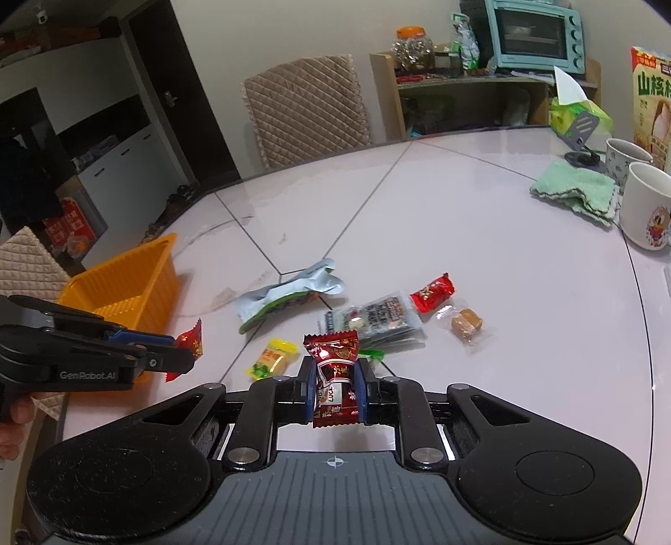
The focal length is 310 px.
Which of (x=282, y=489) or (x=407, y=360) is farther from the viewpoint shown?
(x=407, y=360)

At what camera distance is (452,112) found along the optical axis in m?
1.20

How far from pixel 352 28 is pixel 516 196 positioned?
1.13m

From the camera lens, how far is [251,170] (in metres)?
1.44

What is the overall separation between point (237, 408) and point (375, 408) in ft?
0.14

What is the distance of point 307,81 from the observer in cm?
96.5

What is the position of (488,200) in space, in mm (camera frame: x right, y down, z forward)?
(206, -120, 374)

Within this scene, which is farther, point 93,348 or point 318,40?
point 318,40

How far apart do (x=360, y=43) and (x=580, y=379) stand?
137.5 cm

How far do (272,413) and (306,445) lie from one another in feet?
0.54

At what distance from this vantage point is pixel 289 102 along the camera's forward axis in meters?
1.02

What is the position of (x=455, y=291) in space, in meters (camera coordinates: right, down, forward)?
(0.114, 0.002, 0.284)

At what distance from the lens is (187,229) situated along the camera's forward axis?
537 millimetres

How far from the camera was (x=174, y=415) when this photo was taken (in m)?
0.07

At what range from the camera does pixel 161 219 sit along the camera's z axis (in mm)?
2454

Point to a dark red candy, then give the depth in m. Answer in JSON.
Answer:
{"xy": [336, 369], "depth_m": 0.128}

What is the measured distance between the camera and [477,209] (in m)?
0.36
